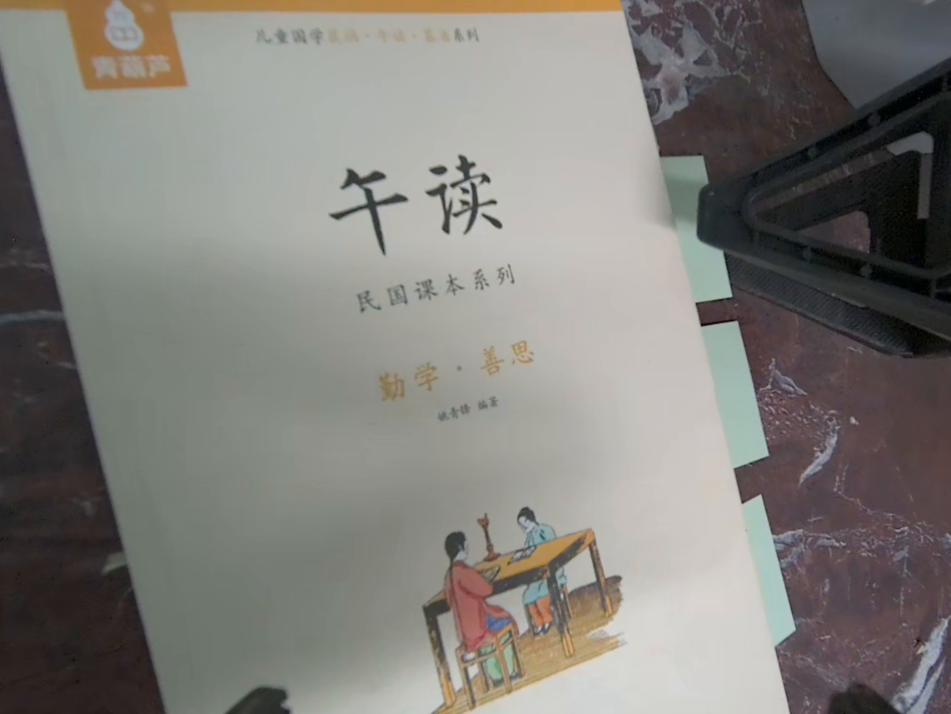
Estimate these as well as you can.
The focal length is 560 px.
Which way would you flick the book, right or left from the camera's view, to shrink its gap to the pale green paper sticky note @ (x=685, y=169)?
right
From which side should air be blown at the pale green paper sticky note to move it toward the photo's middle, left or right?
right
